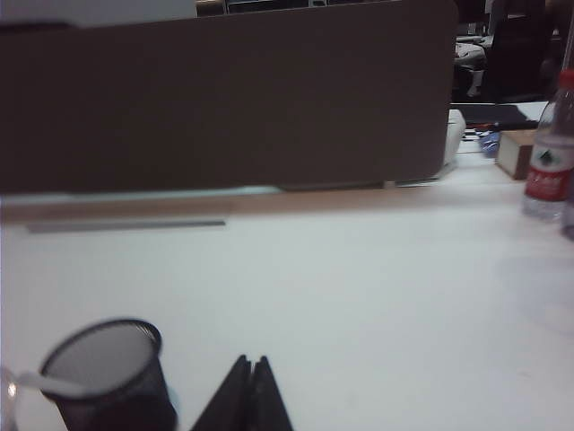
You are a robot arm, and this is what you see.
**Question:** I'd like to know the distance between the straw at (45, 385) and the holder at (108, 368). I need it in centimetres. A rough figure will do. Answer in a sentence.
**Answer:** A straight line from the straw at (45, 385) to the holder at (108, 368) would be 5 centimeters long.

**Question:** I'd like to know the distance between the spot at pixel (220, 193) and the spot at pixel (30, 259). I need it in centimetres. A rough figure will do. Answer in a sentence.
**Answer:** A straight line from the spot at pixel (220, 193) to the spot at pixel (30, 259) would be 35 centimeters long.

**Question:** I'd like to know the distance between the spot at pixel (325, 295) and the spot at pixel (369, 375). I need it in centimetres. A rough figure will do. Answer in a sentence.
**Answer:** A straight line from the spot at pixel (325, 295) to the spot at pixel (369, 375) would be 13 centimeters long.

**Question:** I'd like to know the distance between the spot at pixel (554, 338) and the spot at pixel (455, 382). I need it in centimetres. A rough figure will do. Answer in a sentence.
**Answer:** A straight line from the spot at pixel (554, 338) to the spot at pixel (455, 382) would be 13 centimeters long.

